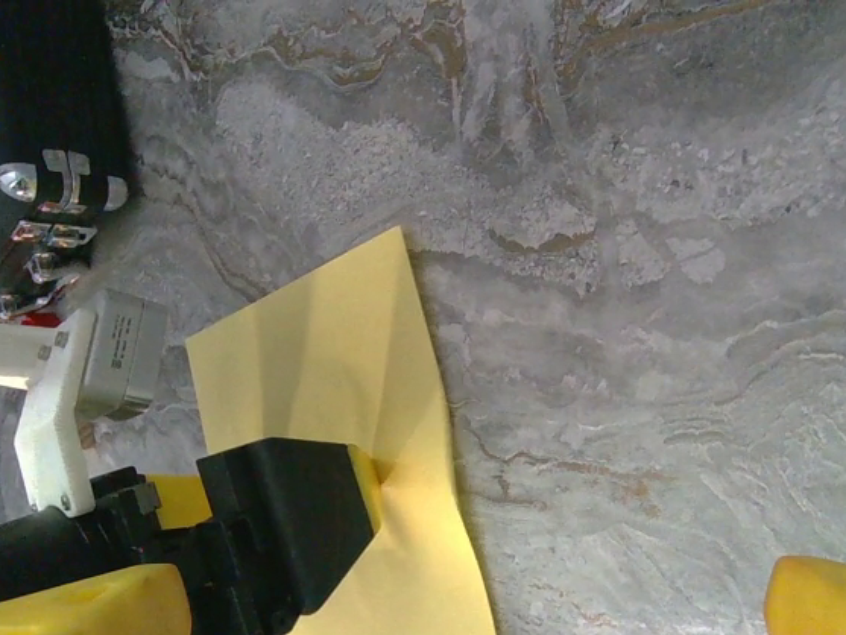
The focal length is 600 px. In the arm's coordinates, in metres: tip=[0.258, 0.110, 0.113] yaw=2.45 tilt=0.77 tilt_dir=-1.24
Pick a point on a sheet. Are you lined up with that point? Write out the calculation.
Sheet: at (333, 350)
Going straight down, the gripper lands at: (697, 466)
Offset right in the image ≈ -0.160 m
Offset up in the image ≈ 0.031 m
Image right, in the arm's axes = (cos(yaw), sin(yaw)) = (cos(2.45), sin(2.45)) = (-0.770, 0.638)
Image up, in the arm's axes = (-sin(yaw), cos(yaw)) = (-0.638, -0.770)
Move = offset right · image right + offset up · image up = -0.160 · (-0.770, 0.638) + 0.031 · (-0.638, -0.770) = (0.103, -0.126) m
New position = tip + move = (0.258, 0.110) + (0.103, -0.126) = (0.361, -0.016) m
Distance to move = √(0.103² + (-0.126)²) = 0.163 m
Lined up (within 0.02 m)? 0.163 ≥ 0.02, so no
